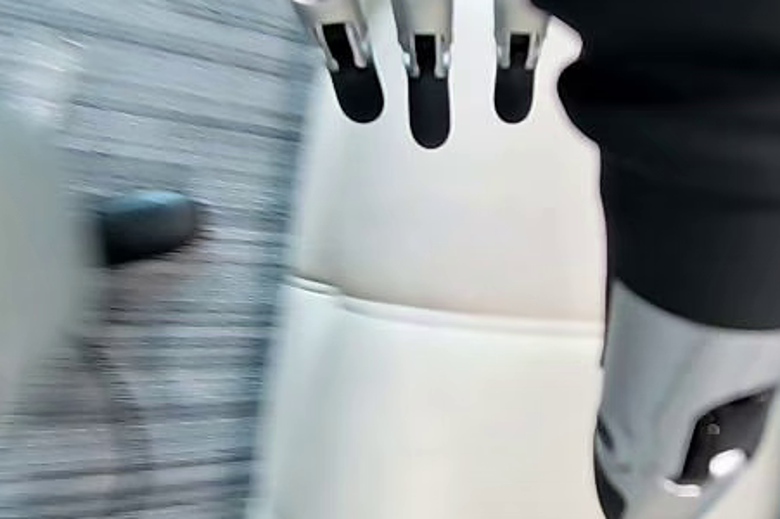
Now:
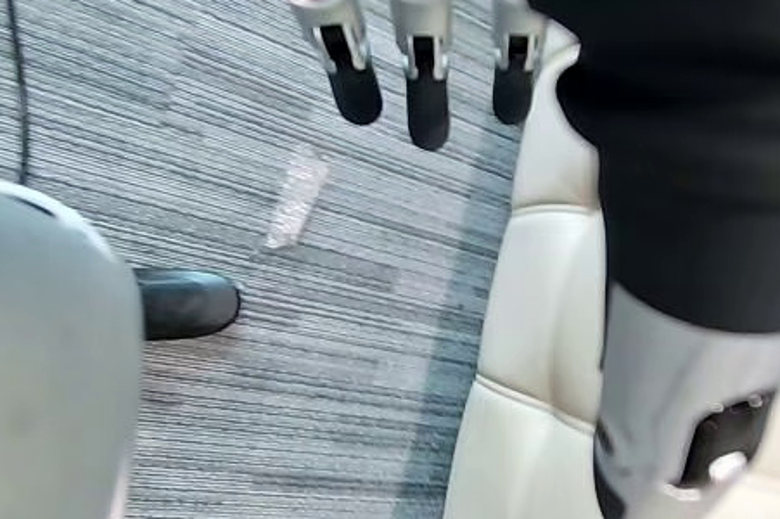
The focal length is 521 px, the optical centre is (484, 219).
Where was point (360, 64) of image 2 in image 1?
on the gripper
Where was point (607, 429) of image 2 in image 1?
on the gripper
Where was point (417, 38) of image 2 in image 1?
on the gripper
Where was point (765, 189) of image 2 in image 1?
on the gripper
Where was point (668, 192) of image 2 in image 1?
on the gripper
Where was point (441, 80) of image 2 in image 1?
on the gripper
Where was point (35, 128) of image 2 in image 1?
out of view
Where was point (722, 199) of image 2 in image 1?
on the gripper
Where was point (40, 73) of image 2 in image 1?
out of view
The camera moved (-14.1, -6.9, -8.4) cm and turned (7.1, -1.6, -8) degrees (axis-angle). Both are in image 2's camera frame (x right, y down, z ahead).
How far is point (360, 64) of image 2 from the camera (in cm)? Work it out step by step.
Same point in image 1: it moves with the camera, so can't triangulate
Depth ≈ 15.7 cm
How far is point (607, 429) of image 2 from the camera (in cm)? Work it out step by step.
Same point in image 1: it moves with the camera, so can't triangulate
Depth ≈ 7.8 cm
